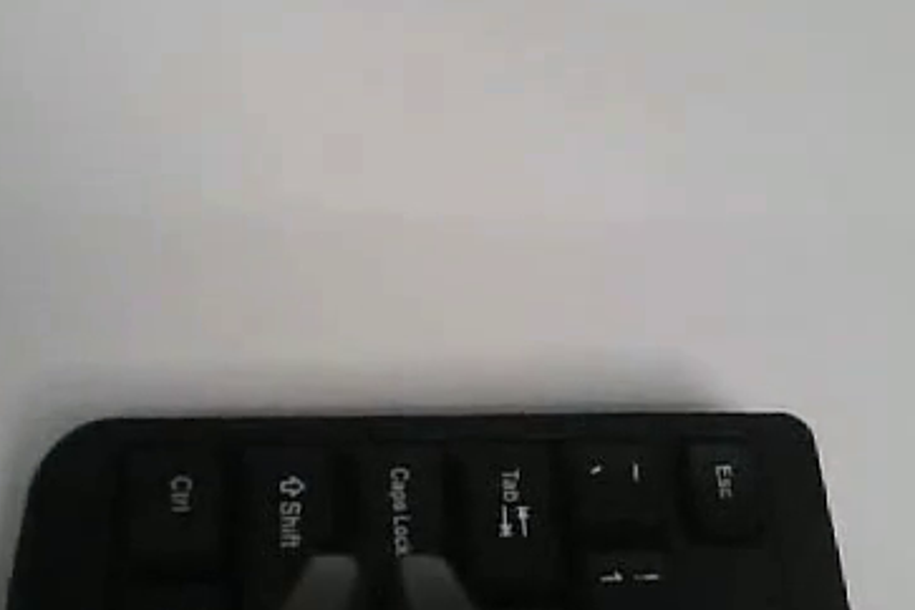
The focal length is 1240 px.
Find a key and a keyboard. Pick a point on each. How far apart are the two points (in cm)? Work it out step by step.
Key: at (175, 485), depth ≈ 20.9 cm
Keyboard: at (646, 555), depth ≈ 20.9 cm
Offset across the image ≈ 8.0 cm
Depth offset = 20.9 - 20.9 = 0.0 cm
Total distance = √(offset across the image² + depth offset²) = √(8.0² + 0.0²) = 8.0 cm
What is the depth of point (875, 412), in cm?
24.9
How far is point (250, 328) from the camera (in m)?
0.24
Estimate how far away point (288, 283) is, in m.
0.25
